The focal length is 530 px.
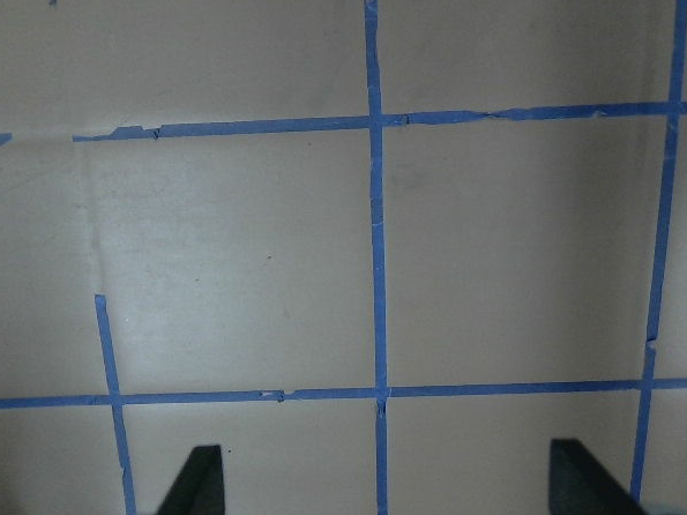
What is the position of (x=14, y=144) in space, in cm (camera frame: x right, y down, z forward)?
(-27.4, -9.4, 44.5)

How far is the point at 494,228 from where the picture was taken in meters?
0.45

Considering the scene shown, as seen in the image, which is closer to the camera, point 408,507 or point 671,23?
point 671,23

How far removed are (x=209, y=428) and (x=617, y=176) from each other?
1.389 feet

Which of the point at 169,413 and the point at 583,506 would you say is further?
the point at 169,413

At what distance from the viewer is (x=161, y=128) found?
0.44m

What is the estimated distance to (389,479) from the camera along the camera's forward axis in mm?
509

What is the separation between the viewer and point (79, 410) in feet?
1.64

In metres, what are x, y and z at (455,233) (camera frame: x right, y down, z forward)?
(0.095, -0.020, 0.452)

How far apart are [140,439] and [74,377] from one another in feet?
0.28

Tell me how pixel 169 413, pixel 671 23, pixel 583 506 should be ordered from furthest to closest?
pixel 169 413
pixel 671 23
pixel 583 506

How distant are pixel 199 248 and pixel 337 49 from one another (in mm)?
201

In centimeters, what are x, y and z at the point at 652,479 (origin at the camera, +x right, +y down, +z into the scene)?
(29.4, 21.1, 50.2)

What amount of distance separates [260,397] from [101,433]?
0.16 m

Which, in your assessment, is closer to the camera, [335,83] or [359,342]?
[335,83]

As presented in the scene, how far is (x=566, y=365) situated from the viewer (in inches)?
18.80

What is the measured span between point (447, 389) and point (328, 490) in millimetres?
153

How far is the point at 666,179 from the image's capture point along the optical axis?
0.44 meters

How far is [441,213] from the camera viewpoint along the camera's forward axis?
449mm

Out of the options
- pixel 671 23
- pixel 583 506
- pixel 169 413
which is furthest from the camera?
pixel 169 413

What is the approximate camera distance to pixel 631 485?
0.50m

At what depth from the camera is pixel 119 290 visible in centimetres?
47.2
